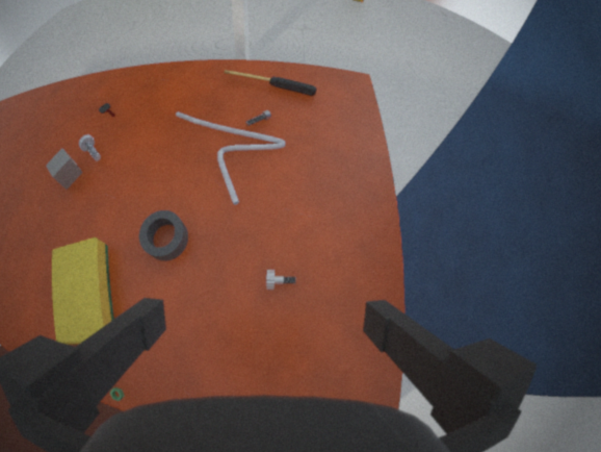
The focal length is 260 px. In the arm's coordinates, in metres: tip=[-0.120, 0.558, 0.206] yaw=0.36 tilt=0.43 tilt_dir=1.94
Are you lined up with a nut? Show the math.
Nut: pixel (120, 393)
Where the gripper would land: (265, 322)
Error right in the image ≈ -0.147 m
Error up in the image ≈ -0.089 m
Image right, in the arm's axes = (cos(yaw), sin(yaw)) = (cos(0.36), sin(0.36)) = (0.936, 0.352)
Image up, in the arm's axes = (-sin(yaw), cos(yaw)) = (-0.352, 0.936)
Move = error right × image right + error up × image up = -0.147 × (0.936, 0.352) + (-0.089) × (-0.352, 0.936) = (-0.106, -0.135) m
New position = tip + move = (-0.120, 0.558) + (-0.106, -0.135) = (-0.226, 0.423) m
Length of the move = √((-0.106)² + (-0.135)²) = 0.172 m
Lined up (within 0.02 m)? 0.172 ≥ 0.02, so no
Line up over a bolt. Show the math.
Bolt: pixel (278, 279)
Where the gripper would land: (265, 322)
Error right in the image ≈ 0.012 m
Error up in the image ≈ 0.041 m
Image right, in the arm's axes = (cos(yaw), sin(yaw)) = (cos(0.36), sin(0.36)) = (0.936, 0.352)
Image up, in the arm's axes = (-sin(yaw), cos(yaw)) = (-0.352, 0.936)
Move = error right × image right + error up × image up = 0.012 × (0.936, 0.352) + 0.041 × (-0.352, 0.936) = (-0.003, 0.043) m
New position = tip + move = (-0.120, 0.558) + (-0.003, 0.043) = (-0.123, 0.601) m
Length of the move = √((-0.003)² + 0.043²) = 0.043 m
Lined up already (within 0.02 m)? 0.043 ≥ 0.02, so no
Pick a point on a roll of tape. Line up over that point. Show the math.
Roll of tape: pixel (152, 229)
Where the gripper would land: (265, 322)
Error right in the image ≈ -0.122 m
Error up in the image ≈ 0.090 m
Image right, in the arm's axes = (cos(yaw), sin(yaw)) = (cos(0.36), sin(0.36)) = (0.936, 0.352)
Image up, in the arm's axes = (-sin(yaw), cos(yaw)) = (-0.352, 0.936)
Move = error right × image right + error up × image up = -0.122 × (0.936, 0.352) + 0.090 × (-0.352, 0.936) = (-0.146, 0.041) m
New position = tip + move = (-0.120, 0.558) + (-0.146, 0.041) = (-0.266, 0.599) m
Length of the move = √((-0.146)² + 0.041²) = 0.152 m
Lined up already (within 0.02 m)? 0.152 ≥ 0.02, so no
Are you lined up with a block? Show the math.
Block: pixel (63, 169)
Where the gripper would land: (265, 322)
Error right in the image ≈ -0.274 m
Error up in the image ≈ 0.164 m
Image right, in the arm's axes = (cos(yaw), sin(yaw)) = (cos(0.36), sin(0.36)) = (0.936, 0.352)
Image up, in the arm's axes = (-sin(yaw), cos(yaw)) = (-0.352, 0.936)
Move = error right × image right + error up × image up = -0.274 × (0.936, 0.352) + 0.164 × (-0.352, 0.936) = (-0.314, 0.057) m
New position = tip + move = (-0.120, 0.558) + (-0.314, 0.057) = (-0.434, 0.615) m
Length of the move = √((-0.314)² + 0.057²) = 0.319 m
Lined up (within 0.02 m)? 0.319 ≥ 0.02, so no
